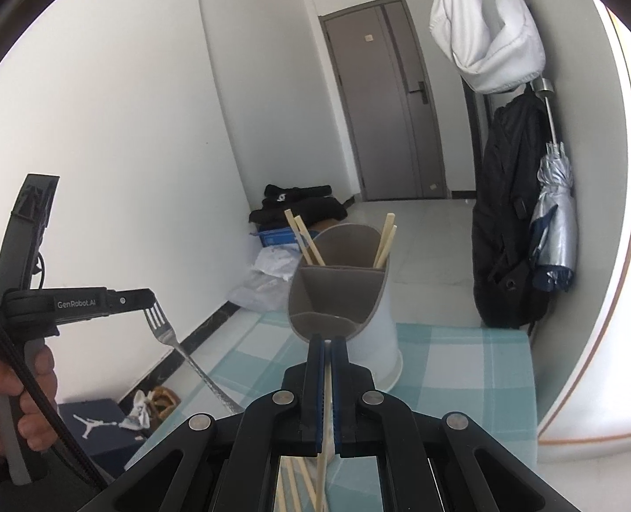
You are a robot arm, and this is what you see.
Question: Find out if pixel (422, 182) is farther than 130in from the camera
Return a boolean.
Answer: false

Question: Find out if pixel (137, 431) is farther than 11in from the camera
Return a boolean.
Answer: true

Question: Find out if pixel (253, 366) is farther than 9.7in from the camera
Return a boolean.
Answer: true

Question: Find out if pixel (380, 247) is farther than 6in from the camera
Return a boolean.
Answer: true

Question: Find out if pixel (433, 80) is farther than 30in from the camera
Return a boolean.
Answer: true

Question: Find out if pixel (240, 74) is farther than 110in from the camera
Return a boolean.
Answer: false

